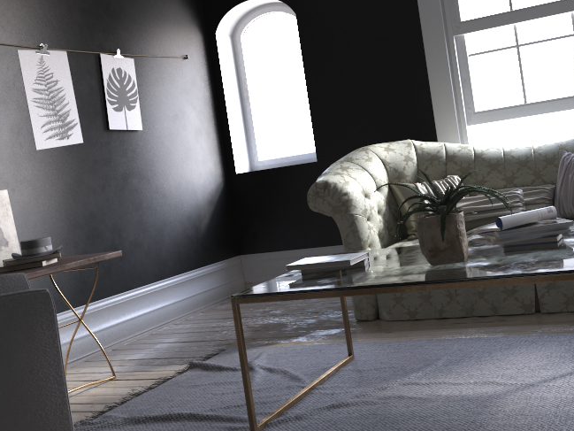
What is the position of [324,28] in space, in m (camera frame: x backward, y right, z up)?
(-6.72, 0.32, 1.61)

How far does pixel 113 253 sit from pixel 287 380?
1.30 m

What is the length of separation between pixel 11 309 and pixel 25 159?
3.16 meters

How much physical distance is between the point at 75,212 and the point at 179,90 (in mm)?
1760

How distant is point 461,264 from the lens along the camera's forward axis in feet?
9.96

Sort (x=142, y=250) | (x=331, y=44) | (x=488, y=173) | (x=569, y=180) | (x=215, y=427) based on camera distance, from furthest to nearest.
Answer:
(x=331, y=44) > (x=142, y=250) > (x=488, y=173) > (x=569, y=180) > (x=215, y=427)

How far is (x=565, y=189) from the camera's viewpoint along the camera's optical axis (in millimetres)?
5083

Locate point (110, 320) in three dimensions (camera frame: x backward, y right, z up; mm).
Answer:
(-5600, -1248, -741)

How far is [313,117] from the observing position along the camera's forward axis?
685 cm

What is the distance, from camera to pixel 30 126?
5122 mm

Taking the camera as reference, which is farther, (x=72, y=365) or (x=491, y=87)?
(x=491, y=87)

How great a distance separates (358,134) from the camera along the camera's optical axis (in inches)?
263

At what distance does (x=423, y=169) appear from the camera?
5.69 metres

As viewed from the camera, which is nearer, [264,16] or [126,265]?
[126,265]

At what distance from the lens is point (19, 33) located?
5120mm

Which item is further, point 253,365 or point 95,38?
point 95,38

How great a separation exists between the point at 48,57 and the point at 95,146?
72 cm

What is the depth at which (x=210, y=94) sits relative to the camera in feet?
23.5

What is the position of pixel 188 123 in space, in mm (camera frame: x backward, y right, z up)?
(-6798, -851, 799)

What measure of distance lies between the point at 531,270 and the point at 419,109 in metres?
3.94

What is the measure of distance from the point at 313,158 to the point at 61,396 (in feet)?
17.2

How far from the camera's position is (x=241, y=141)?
292 inches

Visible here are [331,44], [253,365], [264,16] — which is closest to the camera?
[253,365]
